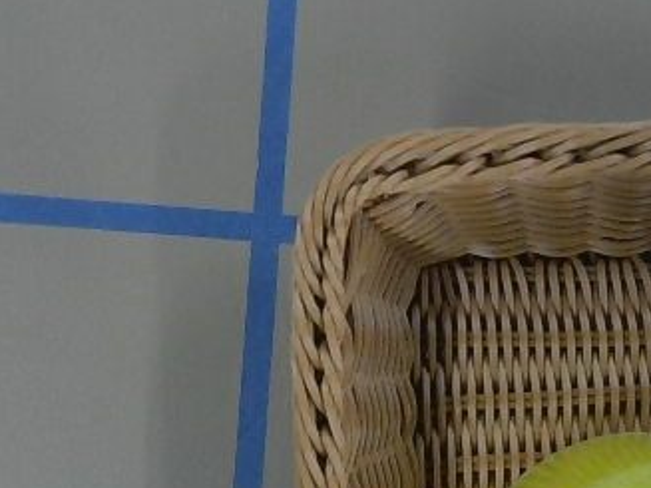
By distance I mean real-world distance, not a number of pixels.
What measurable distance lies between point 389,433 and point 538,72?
0.14 metres

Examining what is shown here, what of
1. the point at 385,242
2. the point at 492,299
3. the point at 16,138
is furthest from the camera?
the point at 16,138

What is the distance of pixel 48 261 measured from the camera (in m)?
0.33

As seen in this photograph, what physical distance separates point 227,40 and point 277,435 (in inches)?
5.49

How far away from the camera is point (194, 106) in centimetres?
33.0

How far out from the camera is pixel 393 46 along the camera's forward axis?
328 mm

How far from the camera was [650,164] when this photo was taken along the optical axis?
257 mm

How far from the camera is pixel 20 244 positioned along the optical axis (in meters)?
0.33

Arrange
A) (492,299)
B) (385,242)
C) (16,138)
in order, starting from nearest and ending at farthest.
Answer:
1. (385,242)
2. (492,299)
3. (16,138)

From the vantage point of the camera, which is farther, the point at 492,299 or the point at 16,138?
the point at 16,138

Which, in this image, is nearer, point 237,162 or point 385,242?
point 385,242

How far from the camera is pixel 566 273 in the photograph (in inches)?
12.18

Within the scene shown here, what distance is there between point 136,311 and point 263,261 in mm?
48

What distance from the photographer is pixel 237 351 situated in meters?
0.33

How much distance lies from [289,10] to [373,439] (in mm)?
152

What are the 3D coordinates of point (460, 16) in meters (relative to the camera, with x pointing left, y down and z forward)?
(-0.048, -0.080, 0.328)

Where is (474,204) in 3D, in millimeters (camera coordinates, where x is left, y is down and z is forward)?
(-45, -12, 278)

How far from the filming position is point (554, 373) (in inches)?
12.14

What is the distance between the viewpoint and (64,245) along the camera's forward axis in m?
0.33

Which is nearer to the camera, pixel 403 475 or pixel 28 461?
pixel 403 475

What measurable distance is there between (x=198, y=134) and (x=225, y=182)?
0.063 feet

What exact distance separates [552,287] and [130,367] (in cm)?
14.9

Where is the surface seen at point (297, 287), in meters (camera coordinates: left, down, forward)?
(0.008, 0.012, 0.259)
